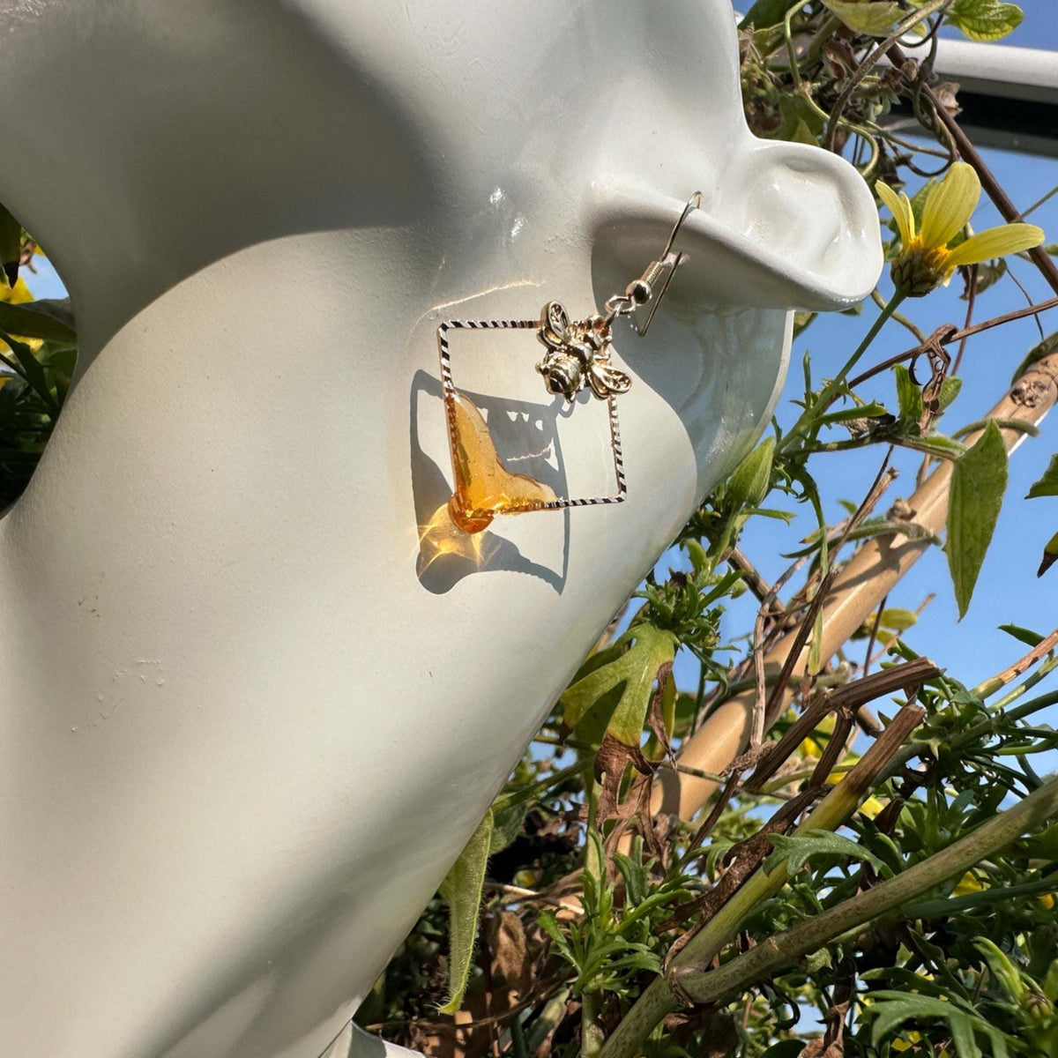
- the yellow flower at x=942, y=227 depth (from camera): 15 inches
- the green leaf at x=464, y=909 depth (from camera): 13 inches
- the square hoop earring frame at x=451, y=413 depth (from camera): 11 inches
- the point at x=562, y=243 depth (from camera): 11 inches
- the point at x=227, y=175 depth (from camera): 10 inches
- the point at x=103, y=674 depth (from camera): 10 inches
